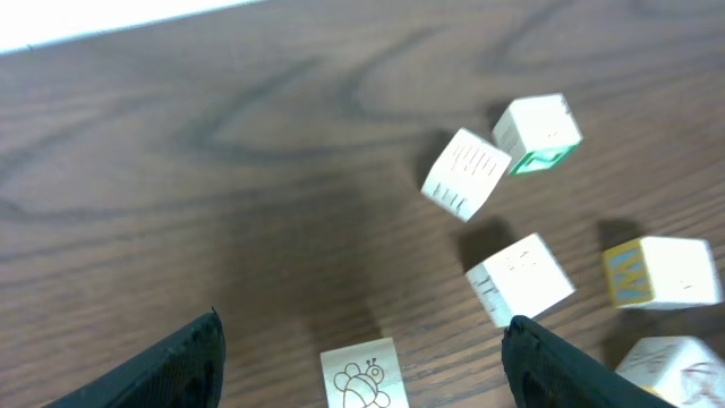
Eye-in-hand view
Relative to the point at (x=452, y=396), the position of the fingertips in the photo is higher.
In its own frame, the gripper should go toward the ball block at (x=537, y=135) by 4 inches right and 1 inch up.
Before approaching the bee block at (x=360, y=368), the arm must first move 0 inches left and 2 inches down.
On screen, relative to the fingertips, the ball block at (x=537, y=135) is higher.
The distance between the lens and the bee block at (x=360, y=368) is 6 inches.
